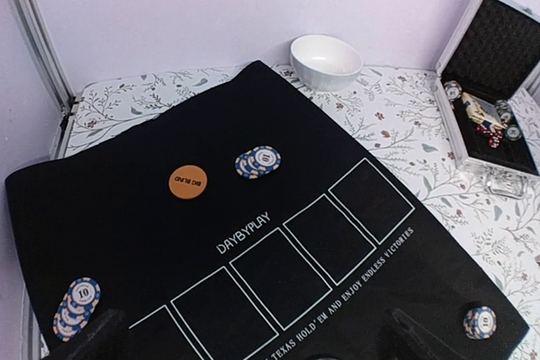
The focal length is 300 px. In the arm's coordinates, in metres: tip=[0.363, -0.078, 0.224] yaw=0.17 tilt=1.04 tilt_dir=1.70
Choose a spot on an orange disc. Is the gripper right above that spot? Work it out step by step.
Orange disc: at (188, 180)
Going straight down, the gripper lands at: (240, 348)
Gap right in the image ≈ -0.068 m
Gap up in the image ≈ 0.196 m
Image right, in the arm's axes = (cos(yaw), sin(yaw)) = (cos(0.17), sin(0.17)) = (0.986, 0.169)
Image up, in the arm's axes = (-sin(yaw), cos(yaw)) = (-0.169, 0.986)
Move = gap right × image right + gap up × image up = -0.068 × (0.986, 0.169) + 0.196 × (-0.169, 0.986) = (-0.100, 0.182) m
Goal = tip + move = (0.363, -0.078) + (-0.100, 0.182) = (0.263, 0.104) m
Length of the move = √((-0.100)² + 0.182²) = 0.208 m
Lined up (within 0.02 m)? 0.208 ≥ 0.02, so no
